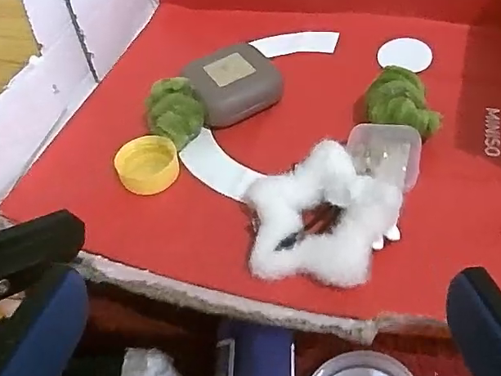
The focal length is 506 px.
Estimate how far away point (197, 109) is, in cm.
24.7
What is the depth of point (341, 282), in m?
0.17
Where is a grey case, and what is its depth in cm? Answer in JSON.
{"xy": [239, 86], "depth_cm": 25.5}
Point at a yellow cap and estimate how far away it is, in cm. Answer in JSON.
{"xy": [147, 166], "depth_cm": 24.0}
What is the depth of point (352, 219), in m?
0.19
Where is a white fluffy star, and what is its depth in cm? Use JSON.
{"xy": [321, 215], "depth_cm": 20.1}
